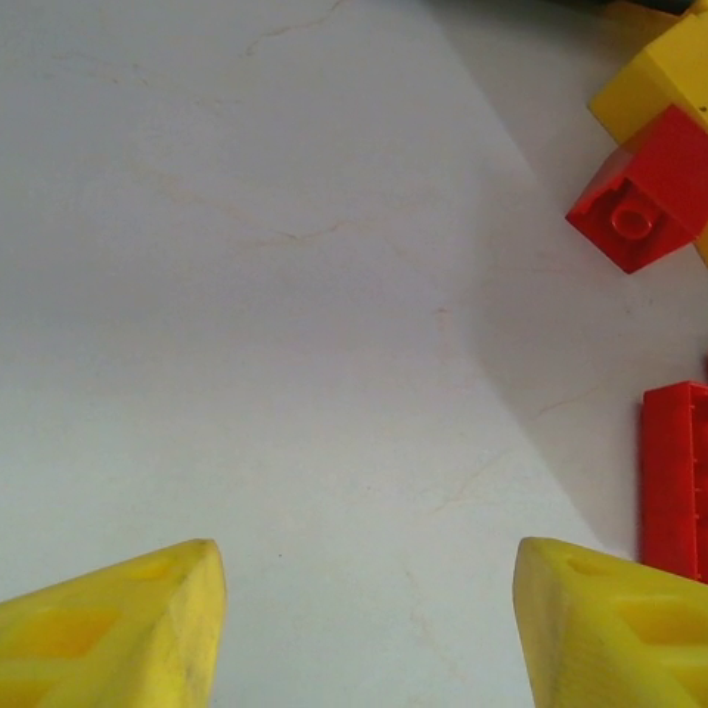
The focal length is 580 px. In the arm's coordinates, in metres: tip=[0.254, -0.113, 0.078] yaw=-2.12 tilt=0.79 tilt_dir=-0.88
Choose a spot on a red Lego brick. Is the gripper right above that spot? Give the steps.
Red Lego brick: pixel (655, 192)
Where the gripper would land: (293, 551)
Error right in the image ≈ 0.104 m
Error up in the image ≈ 0.105 m
Image right, in the arm's axes = (cos(yaw), sin(yaw)) = (cos(-2.12), sin(-2.12)) = (-0.522, -0.853)
Image up, in the arm's axes = (-sin(yaw), cos(yaw)) = (0.853, -0.522)
Move = error right · image right + error up · image up = 0.104 · (-0.522, -0.853) + 0.105 · (0.853, -0.522) = (0.035, -0.144) m
Target = tip + move = (0.254, -0.113) + (0.035, -0.144) = (0.289, -0.257) m
Length of the move = √(0.035² + (-0.144)²) = 0.148 m
Lined up (within 0.02 m)? 0.148 ≥ 0.02, so no
